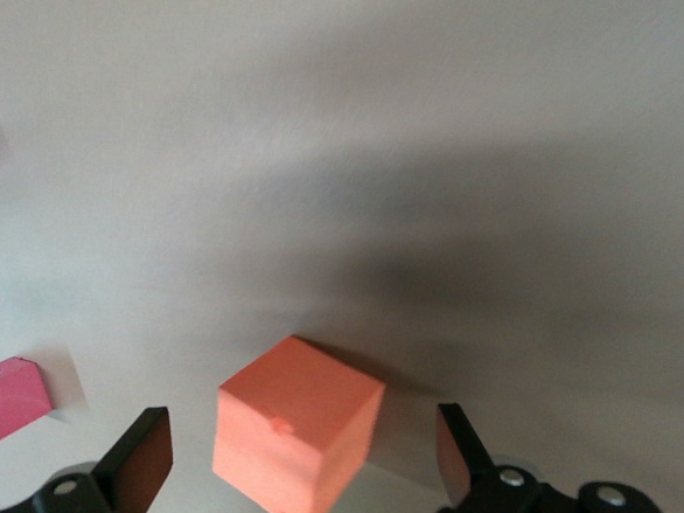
Input: Now find how far the surface at (523, 236) is from the surface at (250, 81). Use meters.
Output: 0.157 m
Input: Tell me the distance from the camera to the surface at (223, 195). Use meters.
Output: 0.268 m
Input: is the surface at (399, 1) closer than 0.43 m to the camera
Output: yes
